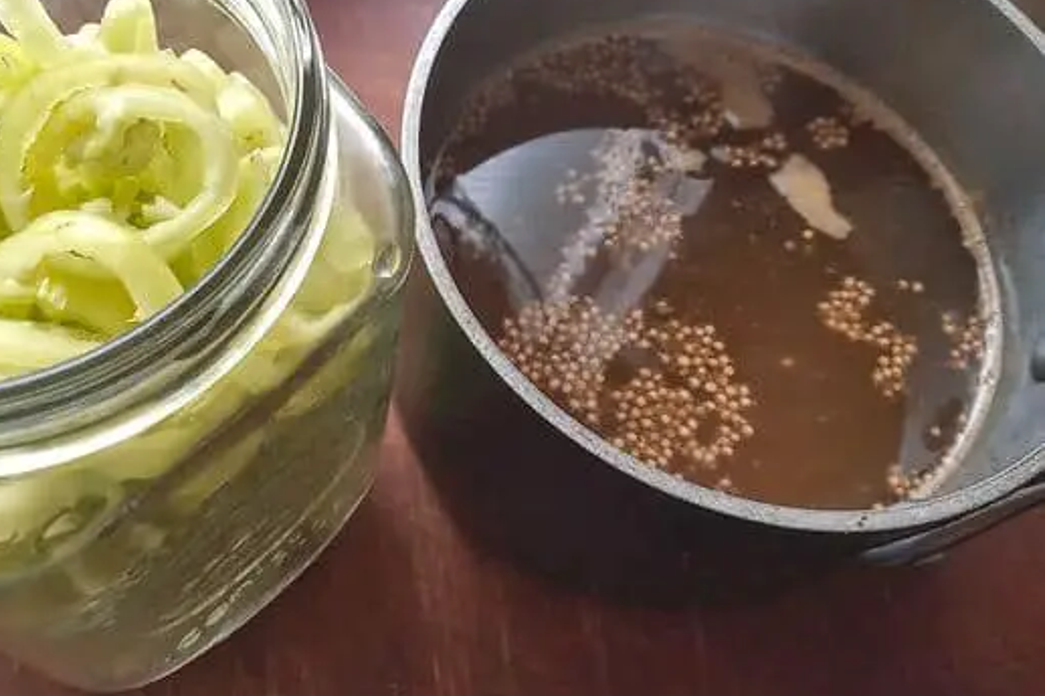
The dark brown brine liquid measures 13.7 centimeters across.
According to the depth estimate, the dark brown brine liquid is 52.8 centimeters from the camera.
